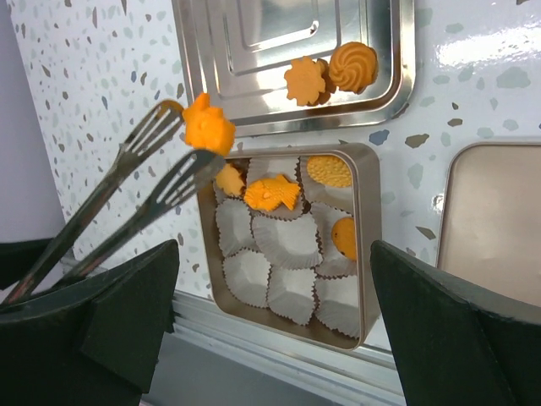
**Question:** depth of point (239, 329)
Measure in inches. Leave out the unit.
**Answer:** 18

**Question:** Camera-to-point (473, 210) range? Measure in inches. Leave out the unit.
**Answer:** 10

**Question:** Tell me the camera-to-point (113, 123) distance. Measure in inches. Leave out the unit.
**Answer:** 20

